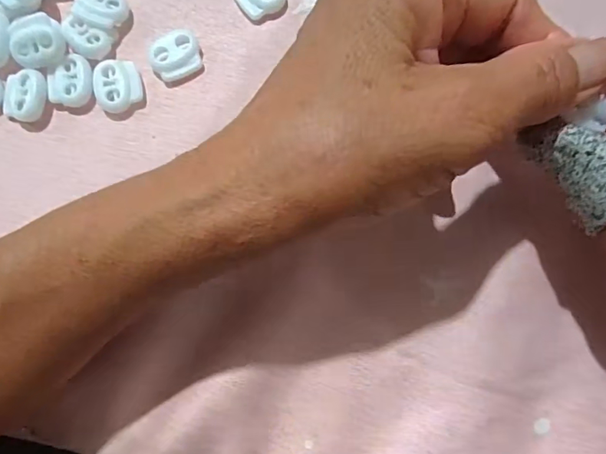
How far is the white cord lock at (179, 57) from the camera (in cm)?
19.5
